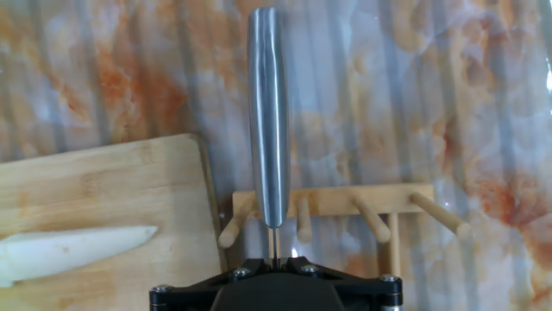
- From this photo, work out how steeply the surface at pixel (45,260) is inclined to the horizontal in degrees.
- about 20 degrees
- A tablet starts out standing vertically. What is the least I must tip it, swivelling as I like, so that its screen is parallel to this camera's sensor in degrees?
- about 84 degrees
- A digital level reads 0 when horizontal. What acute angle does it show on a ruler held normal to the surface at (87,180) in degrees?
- about 88 degrees
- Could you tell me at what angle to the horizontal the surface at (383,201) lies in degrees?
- about 5 degrees
